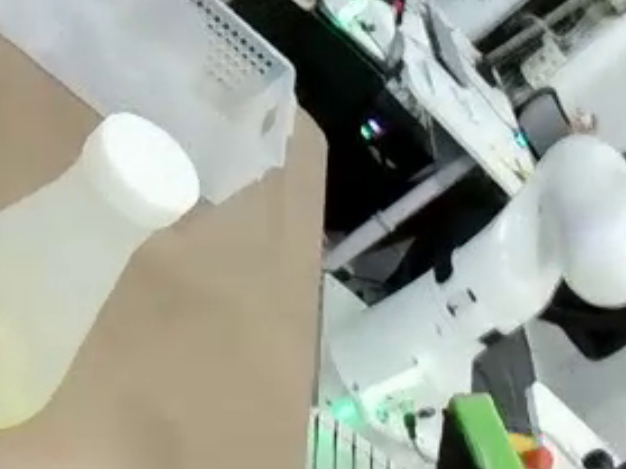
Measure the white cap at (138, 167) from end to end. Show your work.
Actual span ≈ 4.9 cm
Edges: (97, 126), (183, 212)
Span in pixels = √((183 − 97)² + (212 − 126)²) = 122 px
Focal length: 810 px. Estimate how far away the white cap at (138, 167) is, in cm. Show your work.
Distance from the camera = focal length × actual span / span in pixels = 810 × 4.9 / 122 = 32.5 cm
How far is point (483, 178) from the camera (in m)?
2.402
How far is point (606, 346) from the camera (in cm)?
231.4
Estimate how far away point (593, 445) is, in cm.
120.2
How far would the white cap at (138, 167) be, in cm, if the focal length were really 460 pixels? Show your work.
Distance from the camera = focal length × actual span / span in pixels = 460 × 4.9 / 122 = 18.5 cm
